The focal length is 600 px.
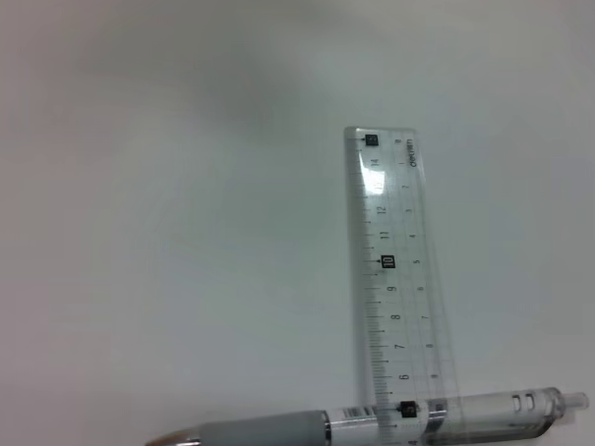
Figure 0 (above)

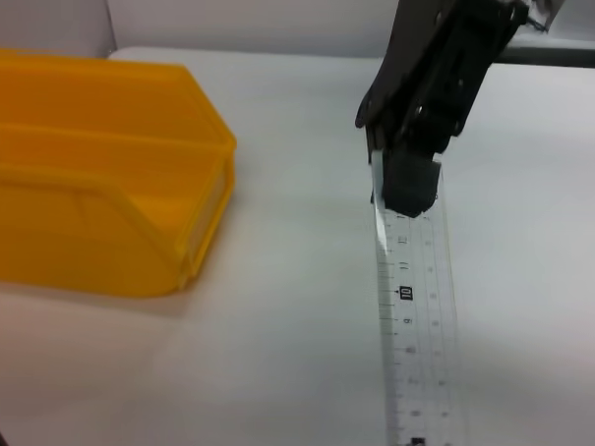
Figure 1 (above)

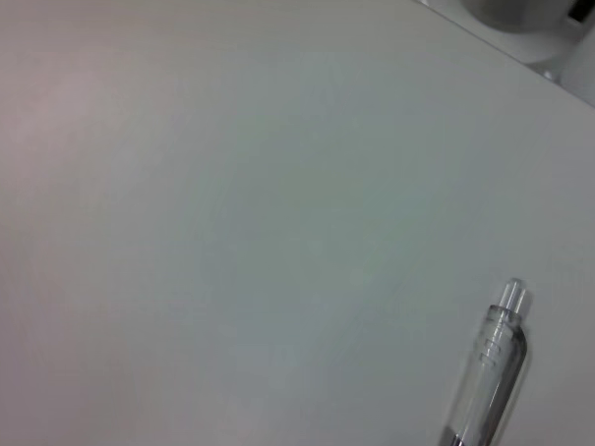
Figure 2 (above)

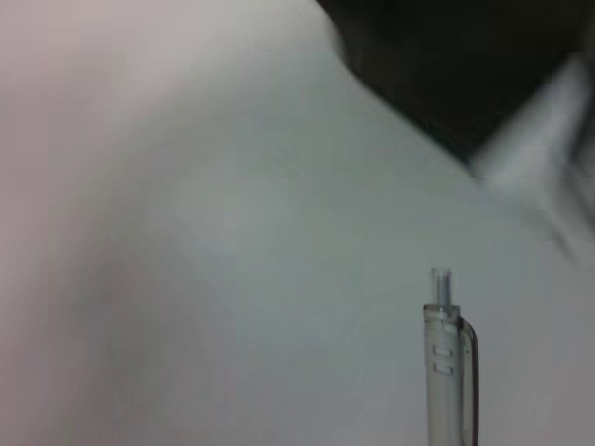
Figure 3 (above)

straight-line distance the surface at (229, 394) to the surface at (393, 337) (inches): 3.3
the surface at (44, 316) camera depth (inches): 12.7
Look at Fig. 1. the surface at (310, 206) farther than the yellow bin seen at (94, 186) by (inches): 6.0
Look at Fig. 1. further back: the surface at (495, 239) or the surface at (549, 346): surface at (495, 239)
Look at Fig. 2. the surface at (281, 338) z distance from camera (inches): 8.4
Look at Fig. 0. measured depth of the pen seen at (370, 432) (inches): 7.6
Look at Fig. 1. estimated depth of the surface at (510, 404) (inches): 14.1
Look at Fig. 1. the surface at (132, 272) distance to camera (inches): 15.8
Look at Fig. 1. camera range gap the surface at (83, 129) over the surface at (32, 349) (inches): 3.3
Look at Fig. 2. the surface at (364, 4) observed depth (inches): 9.4
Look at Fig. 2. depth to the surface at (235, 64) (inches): 9.4
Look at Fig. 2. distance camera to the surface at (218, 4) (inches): 9.6
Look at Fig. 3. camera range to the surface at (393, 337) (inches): 11.3
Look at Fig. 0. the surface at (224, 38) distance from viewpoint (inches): 9.3
